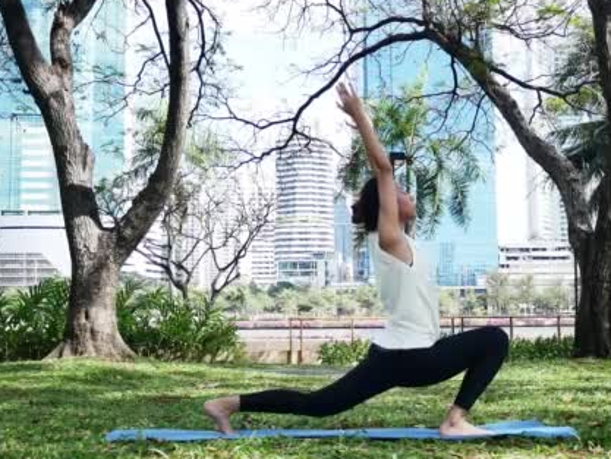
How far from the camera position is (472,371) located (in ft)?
13.6

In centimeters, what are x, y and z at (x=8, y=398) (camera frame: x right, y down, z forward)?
(-271, 154, 787)

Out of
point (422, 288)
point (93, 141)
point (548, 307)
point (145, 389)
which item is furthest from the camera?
point (548, 307)

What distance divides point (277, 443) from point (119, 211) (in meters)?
25.8

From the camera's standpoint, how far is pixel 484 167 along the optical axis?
79.5 ft

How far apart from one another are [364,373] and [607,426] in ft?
6.44

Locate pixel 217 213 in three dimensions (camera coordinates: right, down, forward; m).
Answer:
(-2.86, -0.53, 28.00)

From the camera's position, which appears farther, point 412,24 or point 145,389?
point 412,24

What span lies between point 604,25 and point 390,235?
9.36 metres

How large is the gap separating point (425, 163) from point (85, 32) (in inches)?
468

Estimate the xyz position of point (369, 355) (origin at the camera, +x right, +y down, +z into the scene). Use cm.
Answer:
(31, 60, 409)

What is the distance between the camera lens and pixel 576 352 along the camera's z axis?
13.1 metres

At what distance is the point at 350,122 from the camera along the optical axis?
4.36 m

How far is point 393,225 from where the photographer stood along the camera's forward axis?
3971 mm

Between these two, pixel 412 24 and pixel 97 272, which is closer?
pixel 97 272

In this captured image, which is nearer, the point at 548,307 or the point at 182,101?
the point at 182,101

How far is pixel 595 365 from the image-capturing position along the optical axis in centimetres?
1167

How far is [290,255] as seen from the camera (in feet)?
203

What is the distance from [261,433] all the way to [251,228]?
76.4ft

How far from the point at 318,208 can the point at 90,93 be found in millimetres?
22648

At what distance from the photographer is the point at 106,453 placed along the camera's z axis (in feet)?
13.5

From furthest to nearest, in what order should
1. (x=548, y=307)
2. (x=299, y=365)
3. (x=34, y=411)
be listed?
1. (x=548, y=307)
2. (x=299, y=365)
3. (x=34, y=411)

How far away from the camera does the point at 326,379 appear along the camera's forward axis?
11.0 meters
